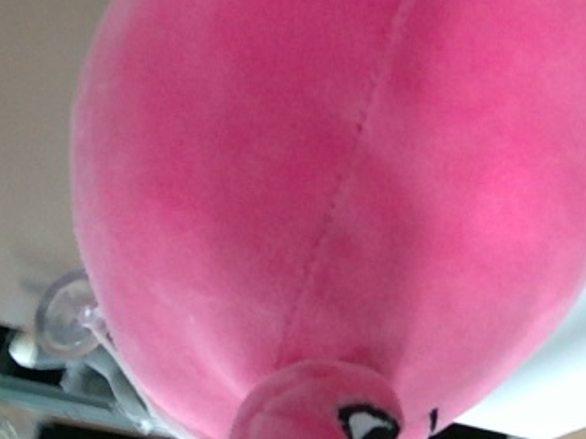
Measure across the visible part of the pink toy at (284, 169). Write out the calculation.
True size ≈ 12.3 cm
Endpoints: (98, 33), (531, 350)
Size in pixels = √((531 − 98)² + (350 − 33)²) = 537 px
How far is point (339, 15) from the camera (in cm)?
13.6
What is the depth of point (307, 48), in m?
0.136
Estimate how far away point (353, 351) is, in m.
0.131
